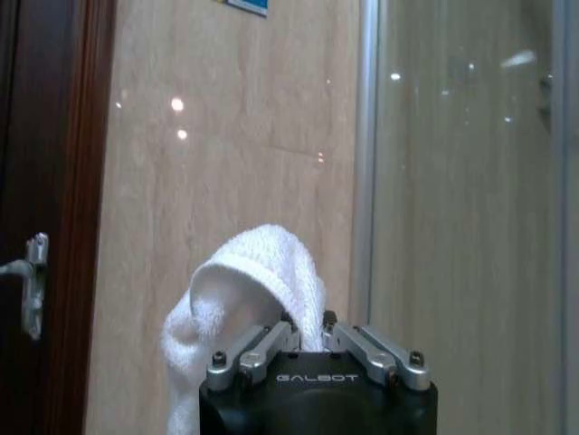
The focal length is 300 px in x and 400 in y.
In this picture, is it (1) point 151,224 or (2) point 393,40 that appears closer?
(1) point 151,224

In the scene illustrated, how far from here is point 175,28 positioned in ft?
1.840

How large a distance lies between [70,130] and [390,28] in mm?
778

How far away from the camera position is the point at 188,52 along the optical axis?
0.564 m

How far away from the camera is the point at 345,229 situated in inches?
26.55

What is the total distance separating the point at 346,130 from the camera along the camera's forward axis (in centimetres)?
66.6

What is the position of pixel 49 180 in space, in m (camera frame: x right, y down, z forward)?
(-0.491, -0.065, 0.584)

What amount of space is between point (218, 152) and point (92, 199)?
0.265m

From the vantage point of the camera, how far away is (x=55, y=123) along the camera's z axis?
1.930ft

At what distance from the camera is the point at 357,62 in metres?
0.684

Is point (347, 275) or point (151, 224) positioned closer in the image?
point (151, 224)

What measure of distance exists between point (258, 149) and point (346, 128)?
209 millimetres

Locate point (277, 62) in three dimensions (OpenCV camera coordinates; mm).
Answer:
(-33, -255, 615)

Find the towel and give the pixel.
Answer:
(249, 290)

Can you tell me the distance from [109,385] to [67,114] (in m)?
0.415

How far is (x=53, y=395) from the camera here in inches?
22.62

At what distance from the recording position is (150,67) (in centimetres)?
56.4
